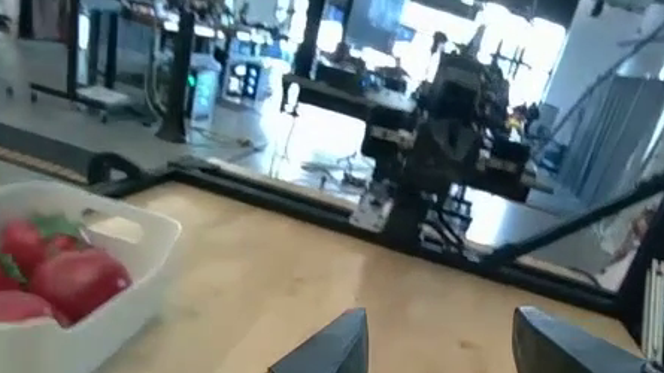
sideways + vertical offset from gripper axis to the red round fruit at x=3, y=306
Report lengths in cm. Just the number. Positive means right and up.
-24.1, -7.1
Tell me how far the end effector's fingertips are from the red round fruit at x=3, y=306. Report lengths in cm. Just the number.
29.7
